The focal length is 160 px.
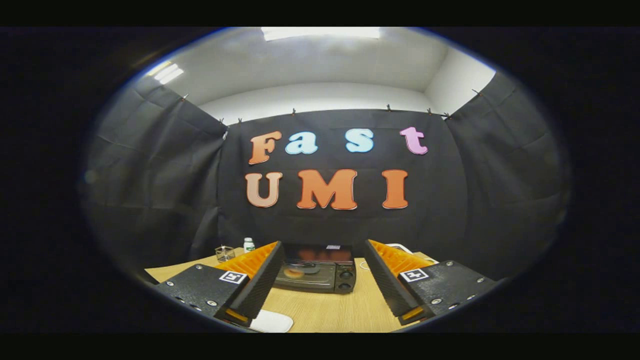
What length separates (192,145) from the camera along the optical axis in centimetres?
91.3

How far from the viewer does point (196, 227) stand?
0.889 metres

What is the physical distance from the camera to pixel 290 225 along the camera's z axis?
3.286 ft

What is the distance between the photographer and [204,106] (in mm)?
1992

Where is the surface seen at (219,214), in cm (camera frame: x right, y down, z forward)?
(-82.6, 25.0, 109.1)

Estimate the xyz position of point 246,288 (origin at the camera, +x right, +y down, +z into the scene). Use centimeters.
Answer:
(-4.4, 6.6, 6.7)

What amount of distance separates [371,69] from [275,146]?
2038mm

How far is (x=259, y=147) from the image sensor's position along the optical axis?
46.05 inches

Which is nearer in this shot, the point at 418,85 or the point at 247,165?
the point at 247,165

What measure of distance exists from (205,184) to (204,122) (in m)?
0.613

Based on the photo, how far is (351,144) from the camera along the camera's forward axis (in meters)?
1.056

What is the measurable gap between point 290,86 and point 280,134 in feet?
5.121

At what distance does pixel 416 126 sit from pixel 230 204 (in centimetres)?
156.0

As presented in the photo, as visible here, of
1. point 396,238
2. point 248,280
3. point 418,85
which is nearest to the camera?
point 248,280

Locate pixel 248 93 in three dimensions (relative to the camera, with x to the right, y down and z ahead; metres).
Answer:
(-1.204, -1.712, 1.995)

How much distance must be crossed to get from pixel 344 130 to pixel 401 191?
1.997ft

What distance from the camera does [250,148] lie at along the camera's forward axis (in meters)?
1.172

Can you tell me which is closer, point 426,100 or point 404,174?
point 404,174

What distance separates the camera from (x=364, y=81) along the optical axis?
1992mm

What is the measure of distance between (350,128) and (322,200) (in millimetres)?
610

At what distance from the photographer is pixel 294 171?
1072 millimetres

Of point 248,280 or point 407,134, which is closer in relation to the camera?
point 248,280

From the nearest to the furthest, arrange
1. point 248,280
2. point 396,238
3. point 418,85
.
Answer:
point 248,280 → point 396,238 → point 418,85
